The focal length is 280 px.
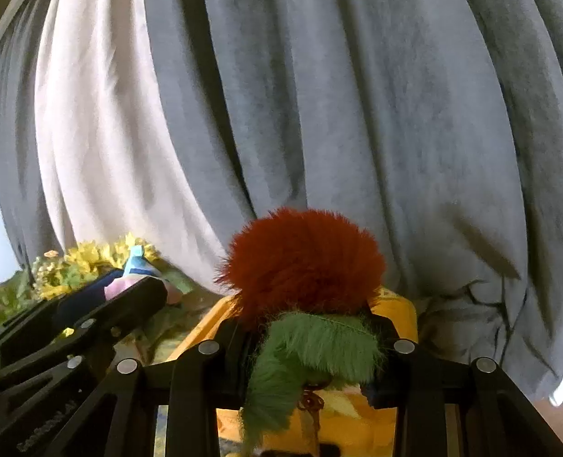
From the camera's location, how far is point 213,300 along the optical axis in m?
0.588

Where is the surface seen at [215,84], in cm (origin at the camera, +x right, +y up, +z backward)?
(-10.4, 21.7, -38.0)

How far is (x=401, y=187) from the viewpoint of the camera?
1.223ft

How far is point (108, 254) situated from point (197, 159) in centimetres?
24.0

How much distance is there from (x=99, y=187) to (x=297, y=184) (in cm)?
43.1

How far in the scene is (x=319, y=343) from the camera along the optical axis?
78 mm

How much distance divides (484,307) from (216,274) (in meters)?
0.501

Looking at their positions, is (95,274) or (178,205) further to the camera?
(178,205)

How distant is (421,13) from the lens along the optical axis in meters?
0.211

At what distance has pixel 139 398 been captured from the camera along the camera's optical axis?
62 mm

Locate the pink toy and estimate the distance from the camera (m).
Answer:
(132, 271), 0.150 m

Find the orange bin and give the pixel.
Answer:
[396,316]

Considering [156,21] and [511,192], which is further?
[156,21]

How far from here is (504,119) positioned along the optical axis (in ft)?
0.692

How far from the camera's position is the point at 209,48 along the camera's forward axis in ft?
1.183

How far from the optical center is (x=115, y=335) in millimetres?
100

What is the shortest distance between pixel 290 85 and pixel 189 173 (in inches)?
8.35

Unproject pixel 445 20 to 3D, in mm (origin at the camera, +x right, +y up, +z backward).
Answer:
(169, 222, -199)
